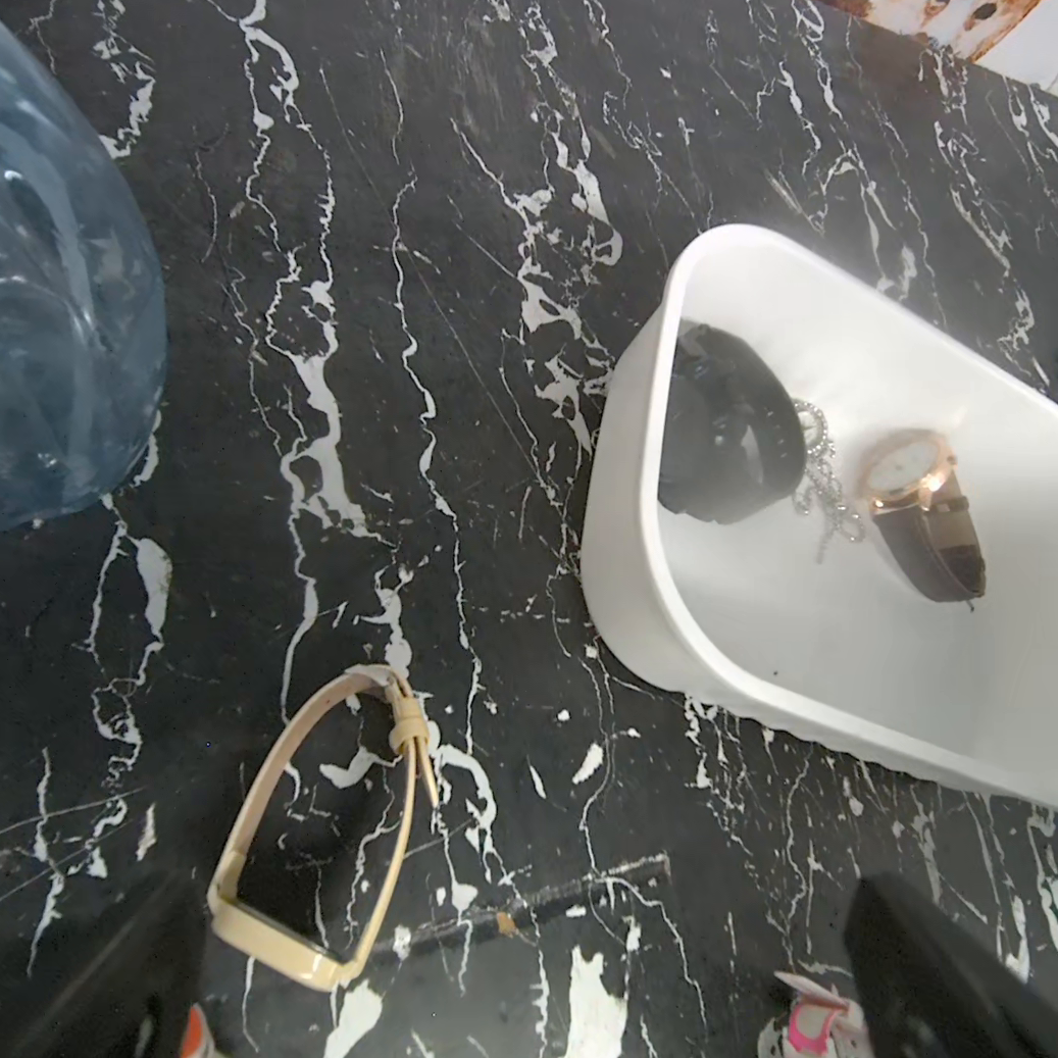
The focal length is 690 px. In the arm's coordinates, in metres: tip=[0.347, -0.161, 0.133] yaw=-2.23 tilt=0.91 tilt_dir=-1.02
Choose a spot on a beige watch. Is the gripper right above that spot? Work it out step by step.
Beige watch: at (313, 835)
Spot straight below the gripper: (361, 850)
Error right in the picture ≈ -0.014 m
Error up in the picture ≈ 0.003 m
Picture right, in the arm's axes = (cos(yaw), sin(yaw)) = (cos(-2.23), sin(-2.23)) = (-0.612, -0.790)
Picture up, in the arm's axes = (-sin(yaw), cos(yaw)) = (0.790, -0.612)
Move = error right × picture right + error up × picture up = -0.014 × (-0.612, -0.790) + 0.003 × (0.790, -0.612) = (0.011, 0.009) m
Goal = tip + move = (0.347, -0.161) + (0.011, 0.009) = (0.358, -0.152) m
Distance to move = √(0.011² + 0.009²) = 0.014 m
Lined up (within 0.02 m)? 0.014 < 0.02, so yes
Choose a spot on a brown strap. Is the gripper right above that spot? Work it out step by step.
Brown strap: at (918, 496)
Spot straight below the gripper: (361, 850)
Error right in the picture ≈ 0.224 m
Error up in the picture ≈ 0.126 m
Picture right, in the arm's axes = (cos(yaw), sin(yaw)) = (cos(-2.23), sin(-2.23)) = (-0.612, -0.790)
Picture up, in the arm's axes = (-sin(yaw), cos(yaw)) = (0.790, -0.612)
Move = error right × picture right + error up × picture up = 0.224 × (-0.612, -0.790) + 0.126 × (0.790, -0.612) = (-0.038, -0.254) m
Goal = tip + move = (0.347, -0.161) + (-0.038, -0.254) = (0.309, -0.415) m
Distance to move = √((-0.038)² + (-0.254)²) = 0.257 m
Lined up (within 0.02 m)? 0.257 ≥ 0.02, so no
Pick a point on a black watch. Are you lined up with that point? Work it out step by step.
Black watch: at (726, 442)
Spot straight below the gripper: (361, 850)
Error right in the picture ≈ 0.105 m
Error up in the picture ≈ 0.119 m
Picture right, in the arm's axes = (cos(yaw), sin(yaw)) = (cos(-2.23), sin(-2.23)) = (-0.612, -0.790)
Picture up, in the arm's axes = (-sin(yaw), cos(yaw)) = (0.790, -0.612)
Move = error right × picture right + error up × picture up = 0.105 × (-0.612, -0.790) + 0.119 × (0.790, -0.612) = (0.030, -0.156) m
Goal = tip + move = (0.347, -0.161) + (0.030, -0.156) = (0.377, -0.317) m
Distance to move = √(0.030² + (-0.156)²) = 0.159 m
Lined up (within 0.02 m)? 0.159 ≥ 0.02, so no
